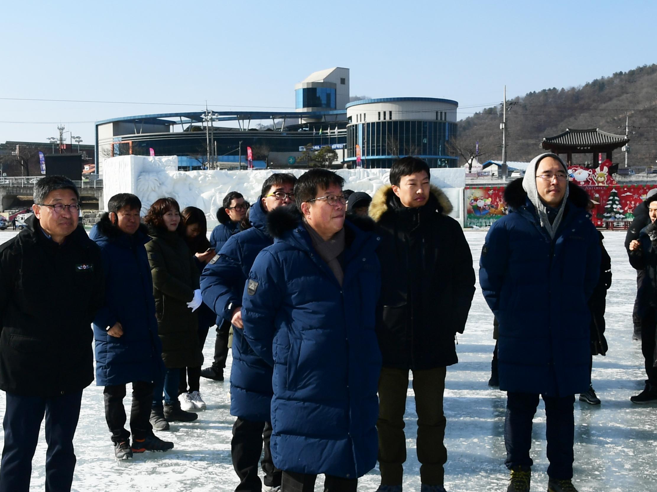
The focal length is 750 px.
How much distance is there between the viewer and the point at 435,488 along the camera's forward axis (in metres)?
3.43

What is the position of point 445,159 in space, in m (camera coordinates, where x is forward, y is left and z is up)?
(70.75, -10.76, 8.00)

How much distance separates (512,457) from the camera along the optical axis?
3547mm

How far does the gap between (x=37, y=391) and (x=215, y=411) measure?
8.11 ft

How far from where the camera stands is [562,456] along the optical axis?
11.6 ft

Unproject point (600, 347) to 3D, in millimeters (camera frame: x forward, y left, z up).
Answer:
(5062, -1780, -669)

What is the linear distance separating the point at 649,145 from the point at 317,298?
3391 inches

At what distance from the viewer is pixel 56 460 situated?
294 cm

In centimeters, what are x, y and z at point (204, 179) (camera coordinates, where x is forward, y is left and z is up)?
(3786, 632, 341)

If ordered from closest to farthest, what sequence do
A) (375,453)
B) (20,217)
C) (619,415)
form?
(375,453) → (619,415) → (20,217)

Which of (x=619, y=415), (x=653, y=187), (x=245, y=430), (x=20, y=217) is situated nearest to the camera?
(x=245, y=430)

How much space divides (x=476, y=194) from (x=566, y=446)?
109 feet

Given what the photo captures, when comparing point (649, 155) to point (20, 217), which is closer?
point (20, 217)

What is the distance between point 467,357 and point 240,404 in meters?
4.10

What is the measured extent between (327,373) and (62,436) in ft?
3.85

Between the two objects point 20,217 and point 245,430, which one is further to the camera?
point 20,217

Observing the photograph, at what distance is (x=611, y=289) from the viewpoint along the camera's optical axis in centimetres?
1178

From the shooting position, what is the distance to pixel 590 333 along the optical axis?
422cm

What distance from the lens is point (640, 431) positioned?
4702 millimetres

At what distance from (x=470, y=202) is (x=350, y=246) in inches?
1337

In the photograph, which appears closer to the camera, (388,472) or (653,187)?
(388,472)

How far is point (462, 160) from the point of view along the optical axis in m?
74.8

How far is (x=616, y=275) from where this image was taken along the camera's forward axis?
13770 millimetres
